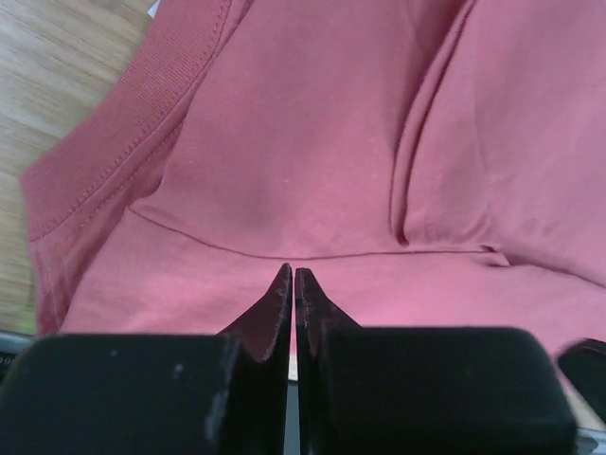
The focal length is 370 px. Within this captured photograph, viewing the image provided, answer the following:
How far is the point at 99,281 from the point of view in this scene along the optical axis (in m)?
0.166

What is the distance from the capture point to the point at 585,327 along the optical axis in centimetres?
35.1

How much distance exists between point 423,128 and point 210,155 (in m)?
0.104

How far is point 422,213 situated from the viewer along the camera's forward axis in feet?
0.677

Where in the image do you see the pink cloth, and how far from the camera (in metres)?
(331, 142), 0.175 metres

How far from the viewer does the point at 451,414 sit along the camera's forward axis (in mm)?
30

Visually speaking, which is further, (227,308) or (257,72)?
(227,308)

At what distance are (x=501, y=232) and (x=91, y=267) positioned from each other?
24.0 cm

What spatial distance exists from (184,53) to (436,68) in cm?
11.2

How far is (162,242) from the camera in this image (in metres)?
0.169

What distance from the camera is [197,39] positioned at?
0.138m

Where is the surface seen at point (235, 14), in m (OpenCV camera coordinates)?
(-0.026, -0.080, 0.138)

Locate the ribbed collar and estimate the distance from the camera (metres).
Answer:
(142,95), 0.141 metres

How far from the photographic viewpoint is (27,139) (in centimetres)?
13.7

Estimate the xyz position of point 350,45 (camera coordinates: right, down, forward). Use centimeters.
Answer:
(2.0, -7.8, 15.7)

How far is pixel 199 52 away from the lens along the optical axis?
140 millimetres

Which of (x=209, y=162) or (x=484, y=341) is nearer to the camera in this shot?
(x=484, y=341)

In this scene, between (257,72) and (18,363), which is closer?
(18,363)

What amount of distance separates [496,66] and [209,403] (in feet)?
0.684
